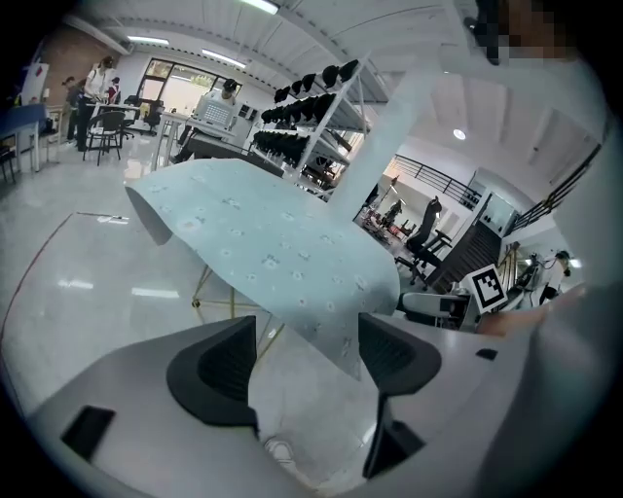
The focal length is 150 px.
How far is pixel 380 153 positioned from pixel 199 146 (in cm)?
138.6

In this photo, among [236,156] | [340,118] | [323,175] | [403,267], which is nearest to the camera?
[236,156]

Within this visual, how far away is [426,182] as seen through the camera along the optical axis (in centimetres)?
538.4

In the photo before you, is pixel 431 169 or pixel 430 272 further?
pixel 431 169

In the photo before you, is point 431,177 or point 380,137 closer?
point 380,137

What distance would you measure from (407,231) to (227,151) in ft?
21.764

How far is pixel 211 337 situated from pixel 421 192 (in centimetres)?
792.0

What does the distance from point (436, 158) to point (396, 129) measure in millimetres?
7027

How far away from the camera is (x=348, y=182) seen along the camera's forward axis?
4.283 feet

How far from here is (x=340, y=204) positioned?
140.1 centimetres

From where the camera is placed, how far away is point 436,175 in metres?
5.019

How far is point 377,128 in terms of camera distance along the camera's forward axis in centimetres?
106.7

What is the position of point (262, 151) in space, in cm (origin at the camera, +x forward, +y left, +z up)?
(212.9, 79.3, 158.3)

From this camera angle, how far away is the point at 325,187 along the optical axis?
10.149 feet

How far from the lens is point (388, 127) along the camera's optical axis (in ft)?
3.344

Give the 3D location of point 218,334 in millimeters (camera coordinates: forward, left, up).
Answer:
(64, 49, -47)

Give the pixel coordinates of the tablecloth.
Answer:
(262, 243)

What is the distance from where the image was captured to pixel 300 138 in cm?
107.7
